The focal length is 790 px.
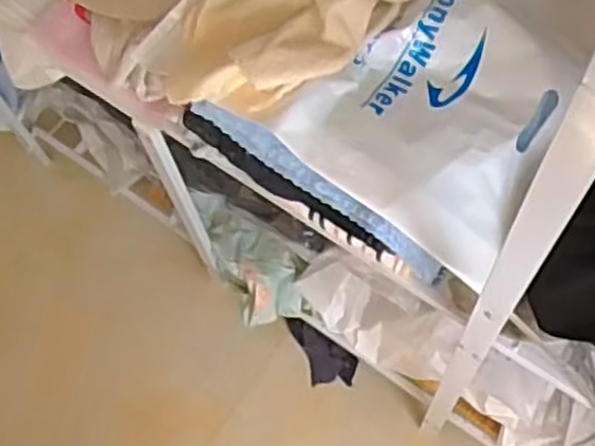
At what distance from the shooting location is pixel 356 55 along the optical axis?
80.3 cm

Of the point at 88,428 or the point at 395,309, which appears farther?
the point at 88,428

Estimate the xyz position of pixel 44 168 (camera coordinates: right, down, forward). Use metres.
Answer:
(-0.509, -0.111, 1.632)

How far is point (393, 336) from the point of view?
1211mm

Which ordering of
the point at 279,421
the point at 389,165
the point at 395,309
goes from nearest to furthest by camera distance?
the point at 389,165 → the point at 395,309 → the point at 279,421

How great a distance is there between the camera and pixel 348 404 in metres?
1.332

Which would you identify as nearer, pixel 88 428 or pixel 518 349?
pixel 518 349

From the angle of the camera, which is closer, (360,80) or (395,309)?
(360,80)

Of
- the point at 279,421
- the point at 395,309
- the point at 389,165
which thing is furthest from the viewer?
the point at 279,421

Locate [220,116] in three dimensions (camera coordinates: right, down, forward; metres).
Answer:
(-0.080, -0.111, 0.829)

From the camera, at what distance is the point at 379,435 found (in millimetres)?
1303

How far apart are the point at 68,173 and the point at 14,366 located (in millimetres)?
376

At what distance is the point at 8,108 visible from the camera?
1434mm

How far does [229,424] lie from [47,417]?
1.093 ft

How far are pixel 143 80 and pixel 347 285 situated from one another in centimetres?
48.0

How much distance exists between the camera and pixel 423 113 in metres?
0.814

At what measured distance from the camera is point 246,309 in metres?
1.253

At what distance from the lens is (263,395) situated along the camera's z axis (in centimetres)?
135.8

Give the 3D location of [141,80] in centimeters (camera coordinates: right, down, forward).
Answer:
(-17.9, -16.4, 92.0)

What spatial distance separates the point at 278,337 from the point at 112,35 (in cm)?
63.9

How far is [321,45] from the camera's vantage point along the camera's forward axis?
795 millimetres

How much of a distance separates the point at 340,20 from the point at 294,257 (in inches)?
21.23

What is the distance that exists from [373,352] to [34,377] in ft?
2.095
